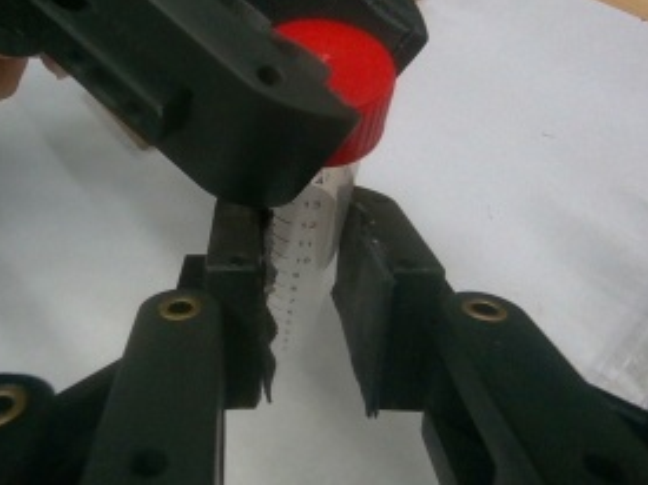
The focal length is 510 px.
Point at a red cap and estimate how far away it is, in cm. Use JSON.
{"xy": [356, 60], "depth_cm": 7.8}
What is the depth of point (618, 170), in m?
0.267
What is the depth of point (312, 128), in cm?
6.4
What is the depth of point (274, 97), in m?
0.061
